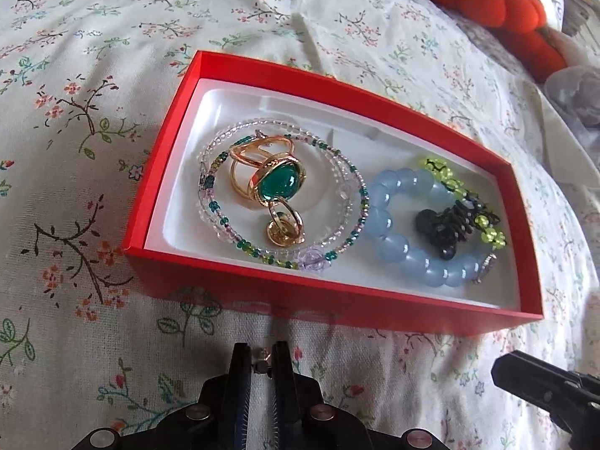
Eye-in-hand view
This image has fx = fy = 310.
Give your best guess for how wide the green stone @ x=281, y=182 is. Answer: 1.6 centimeters
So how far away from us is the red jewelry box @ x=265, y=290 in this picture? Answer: 9.1 centimeters
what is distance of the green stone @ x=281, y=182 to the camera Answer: 10.3 centimeters
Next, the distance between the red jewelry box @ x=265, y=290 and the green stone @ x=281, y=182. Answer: 3.9 centimeters
